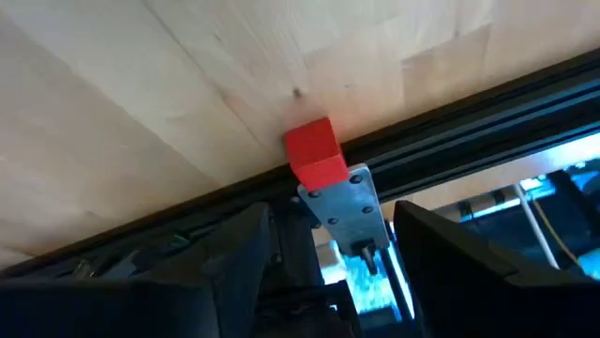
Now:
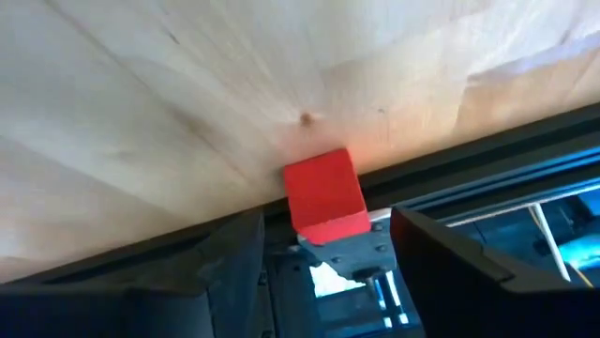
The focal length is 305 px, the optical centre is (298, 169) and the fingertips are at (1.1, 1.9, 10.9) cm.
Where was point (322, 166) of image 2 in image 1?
[311, 131]
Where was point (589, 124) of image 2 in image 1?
[502, 95]
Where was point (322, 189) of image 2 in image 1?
[311, 145]
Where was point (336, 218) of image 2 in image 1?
[320, 161]
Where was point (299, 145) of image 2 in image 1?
[294, 115]
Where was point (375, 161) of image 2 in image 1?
[350, 129]
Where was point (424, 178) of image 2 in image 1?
[388, 142]
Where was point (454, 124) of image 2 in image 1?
[402, 98]
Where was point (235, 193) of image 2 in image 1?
[251, 159]
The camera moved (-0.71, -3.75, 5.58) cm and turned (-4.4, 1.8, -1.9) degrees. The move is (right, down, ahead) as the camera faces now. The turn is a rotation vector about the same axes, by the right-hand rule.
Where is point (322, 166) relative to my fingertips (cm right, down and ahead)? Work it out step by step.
Same point in image 1: (311, 131)
Lens distortion: small
Without the rotation = (311, 131) rotated by (4.4, -1.8, 1.9) degrees = (303, 107)
Disparity in y = 107 − 166 = -59 px
Pixels from centre = 107 − 169 = -62 px
Depth = (focal length × move down − pixels from centre × move ahead) / disparity = (305 × (-3.75) − (-62) × 5.58) / (-59) = (-1143.75 − (-345.96)) / (-59) = -797.79 / (-59) = 13.5 cm
Right of the camera = (x − centre x) × depth / focal length = (322 − 298) × 13.5 / 305 = 1.1 cm
Down from the camera = (y − centre y) × depth / focal length = (166 − 169) × 13.5 / 305 = -0.1 cm
From the fingertips = (right, down, depth) − fingertips = (1.1, -0.1, 13.5) − (1.1, 1.9, 10.9) = (0.0, -2.0, 2.6) cm
Would the fingertips close on that exact spot? no
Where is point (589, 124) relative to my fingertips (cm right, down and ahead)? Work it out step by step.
Same point in image 1: (502, 95)
Lens distortion: small
Without the rotation = (502, 95) rotated by (4.4, -1.8, 1.9) degrees = (495, 78)
Disparity in x = 495 − 589 = -94 px
Pixels from centre = 495 − 298 = 197 px
Depth = (focal length × move right − pixels from centre × move ahead) / disparity = (305 × (-0.71) − 197 × 5.58) / (-94) = (-216.55 − 1099.26) / (-94) = -1315.81 / (-94) = 14.0 cm
Right of the camera = (x − centre x) × depth / focal length = (589 − 298) × 14.0 / 305 = 13.4 cm
Down from the camera = (y − centre y) × depth / focal length = (124 − 169) × 14.0 / 305 = -2.1 cm
From the fingertips = (right, down, depth) − fingertips = (13.4, -2.1, 14.0) − (1.1, 1.9, 10.9) = (12.3, -4.0, 3.1) cm
Would the fingertips close on that exact spot? no
